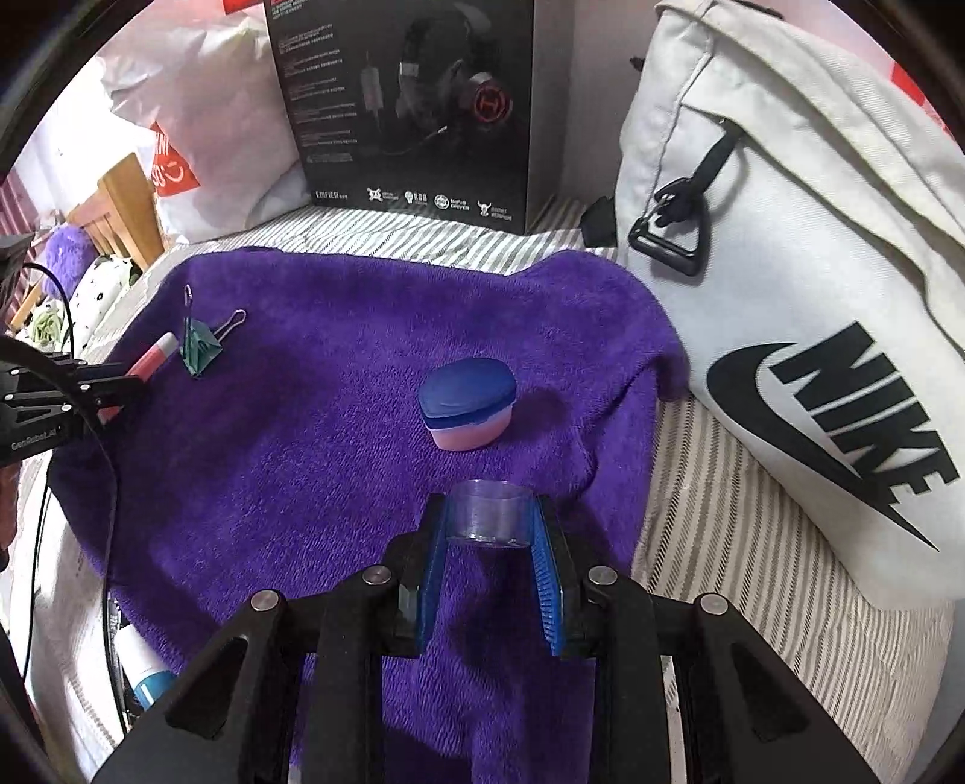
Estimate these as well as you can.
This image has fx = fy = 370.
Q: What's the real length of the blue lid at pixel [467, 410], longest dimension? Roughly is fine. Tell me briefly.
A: Roughly 35 millimeters.
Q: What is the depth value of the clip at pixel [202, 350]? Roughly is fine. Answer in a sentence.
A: I'd say 174 millimeters.
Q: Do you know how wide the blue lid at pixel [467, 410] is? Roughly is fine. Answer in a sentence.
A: That'd be about 24 millimeters.
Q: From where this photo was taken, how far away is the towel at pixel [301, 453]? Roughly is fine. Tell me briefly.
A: Approximately 154 millimeters.
